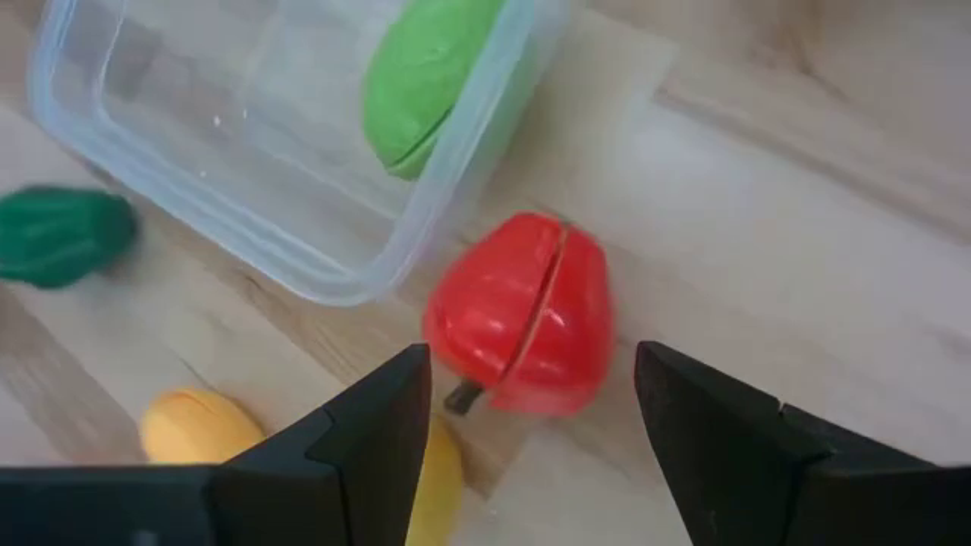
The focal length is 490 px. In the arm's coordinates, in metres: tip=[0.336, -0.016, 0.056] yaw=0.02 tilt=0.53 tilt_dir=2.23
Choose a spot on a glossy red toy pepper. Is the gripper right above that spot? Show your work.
Glossy red toy pepper: pixel (518, 325)
Spot straight below the gripper: (557, 350)
Gap right in the image ≈ -0.011 m
Gap up in the image ≈ 0.007 m
Image right, in the arm's axes = (cos(yaw), sin(yaw)) = (cos(0.02), sin(0.02)) = (1.000, 0.020)
Image up, in the arm's axes = (-sin(yaw), cos(yaw)) = (-0.020, 1.000)
Move = gap right * image right + gap up * image up = -0.011 * (1.000, 0.020) + 0.007 * (-0.020, 1.000) = (-0.011, 0.007) m
Target = tip + move = (0.336, -0.016) + (-0.011, 0.007) = (0.325, -0.009) m
Distance to move = sqrt((-0.011)^2 + 0.007^2) = 0.013 m
Lined up (within 0.02 m)? 0.013 < 0.02, so yes
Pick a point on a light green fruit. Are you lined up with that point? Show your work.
Light green fruit: pixel (433, 44)
Spot straight below the gripper: (557, 350)
Gap right in the image ≈ -0.037 m
Gap up in the image ≈ 0.091 m
Image right, in the arm's axes = (cos(yaw), sin(yaw)) = (cos(0.02), sin(0.02)) = (1.000, 0.020)
Image up, in the arm's axes = (-sin(yaw), cos(yaw)) = (-0.020, 1.000)
Move = gap right * image right + gap up * image up = -0.037 * (1.000, 0.020) + 0.091 * (-0.020, 1.000) = (-0.039, 0.090) m
Target = tip + move = (0.336, -0.016) + (-0.039, 0.090) = (0.297, 0.074) m
Distance to move = sqrt((-0.039)^2 + 0.090^2) = 0.098 m
Lined up (within 0.02 m)? 0.098 >= 0.02, so no
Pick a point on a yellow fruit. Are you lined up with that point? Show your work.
Yellow fruit: pixel (197, 429)
Spot straight below the gripper: (557, 350)
Gap right in the image ≈ -0.151 m
Gap up in the image ≈ -0.038 m
Image right, in the arm's axes = (cos(yaw), sin(yaw)) = (cos(0.02), sin(0.02)) = (1.000, 0.020)
Image up, in the arm's axes = (-sin(yaw), cos(yaw)) = (-0.020, 1.000)
Move = gap right * image right + gap up * image up = -0.151 * (1.000, 0.020) + (-0.038) * (-0.020, 1.000) = (-0.150, -0.041) m
Target = tip + move = (0.336, -0.016) + (-0.150, -0.041) = (0.186, -0.057) m
Distance to move = sqrt((-0.150)^2 + (-0.041)^2) = 0.156 m
Lined up (within 0.02 m)? 0.156 >= 0.02, so no
